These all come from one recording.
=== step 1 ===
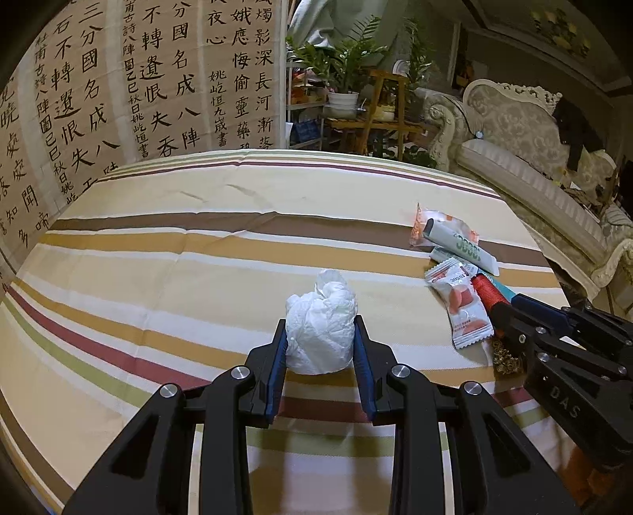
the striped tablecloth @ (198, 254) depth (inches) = 7.3
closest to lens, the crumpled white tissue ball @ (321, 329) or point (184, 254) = crumpled white tissue ball @ (321, 329)
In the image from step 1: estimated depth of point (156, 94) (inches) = 18.9
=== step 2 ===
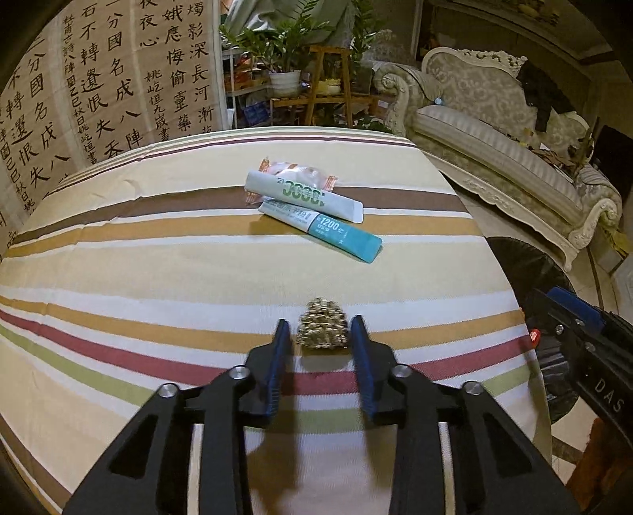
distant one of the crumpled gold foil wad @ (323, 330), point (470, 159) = point (470, 159)
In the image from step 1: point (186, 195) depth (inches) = 9.8
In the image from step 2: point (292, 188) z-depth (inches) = 6.7
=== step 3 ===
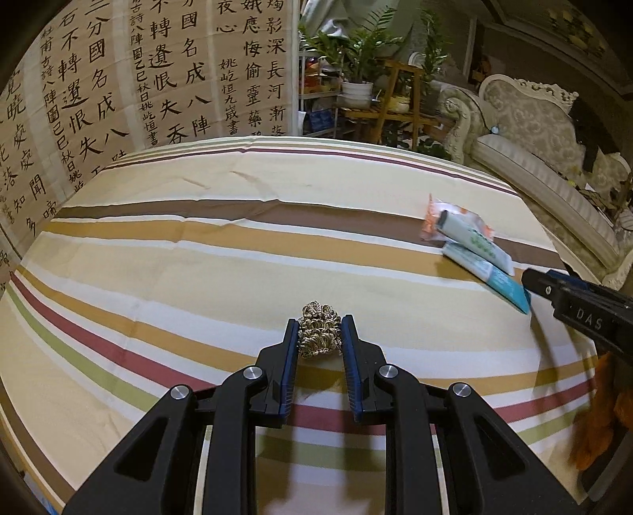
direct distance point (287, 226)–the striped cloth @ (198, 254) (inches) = 2.9
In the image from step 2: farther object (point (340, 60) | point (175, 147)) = point (340, 60)
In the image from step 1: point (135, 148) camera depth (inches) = 21.3
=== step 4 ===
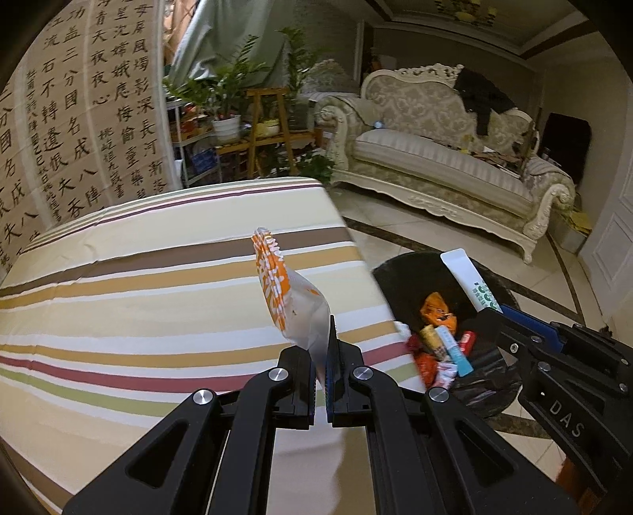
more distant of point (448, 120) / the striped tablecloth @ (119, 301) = point (448, 120)
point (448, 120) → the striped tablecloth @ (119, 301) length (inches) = 85.1
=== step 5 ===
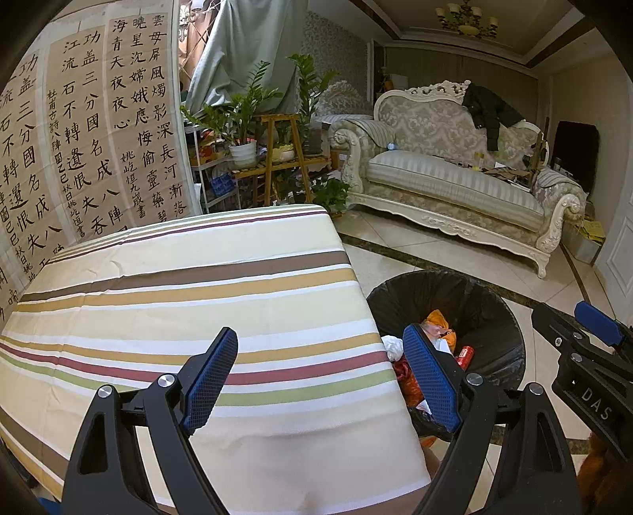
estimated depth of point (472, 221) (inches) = 51.7
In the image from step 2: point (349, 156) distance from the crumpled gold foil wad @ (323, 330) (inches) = 8.5
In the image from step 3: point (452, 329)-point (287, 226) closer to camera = point (452, 329)
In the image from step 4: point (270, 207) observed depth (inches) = 12.6
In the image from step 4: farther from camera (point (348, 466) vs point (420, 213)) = point (420, 213)
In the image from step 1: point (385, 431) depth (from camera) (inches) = 4.1
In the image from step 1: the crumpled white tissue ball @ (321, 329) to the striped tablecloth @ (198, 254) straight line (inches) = 5.5
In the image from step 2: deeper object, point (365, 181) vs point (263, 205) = point (365, 181)
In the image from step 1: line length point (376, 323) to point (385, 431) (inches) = 2.8
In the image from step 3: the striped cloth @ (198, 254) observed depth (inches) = 6.6
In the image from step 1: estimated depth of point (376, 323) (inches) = 6.0
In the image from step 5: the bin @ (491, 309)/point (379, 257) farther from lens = point (379, 257)
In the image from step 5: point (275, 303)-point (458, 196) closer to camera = point (275, 303)
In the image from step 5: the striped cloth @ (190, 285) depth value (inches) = 10.8
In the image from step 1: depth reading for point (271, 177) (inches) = 11.0
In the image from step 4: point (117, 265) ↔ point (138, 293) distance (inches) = 3.0
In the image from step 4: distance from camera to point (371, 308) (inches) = 7.9
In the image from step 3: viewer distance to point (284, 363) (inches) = 3.3
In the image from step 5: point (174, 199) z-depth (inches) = 37.7
